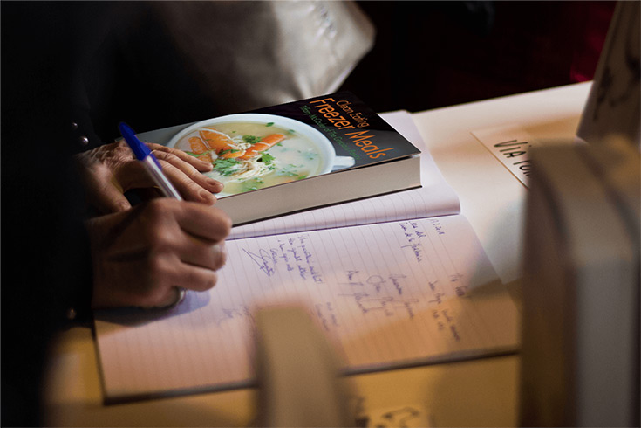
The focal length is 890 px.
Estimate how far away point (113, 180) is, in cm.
65.5
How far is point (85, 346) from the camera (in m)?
0.559
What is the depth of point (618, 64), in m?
0.658
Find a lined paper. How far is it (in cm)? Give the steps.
Pixel: (337, 292)
Opposite edges: (99, 348), (497, 278)
Size in pixels = √((497 − 99)² + (348 − 278)²) = 404 px
Physical size ≈ 26.0 cm
Distance from the camera = focal length × physical size ÷ size in pixels = 890 × 26.0 ÷ 404 = 57.3 cm
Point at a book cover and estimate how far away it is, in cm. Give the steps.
Pixel: (300, 156)
Opposite edges: (169, 146), (419, 153)
Size in pixels = √((419 − 169)² + (153 − 146)²) = 250 px
Physical size ≈ 18.7 cm
Distance from the camera = focal length × physical size ÷ size in pixels = 890 × 18.7 ÷ 250 = 66.6 cm
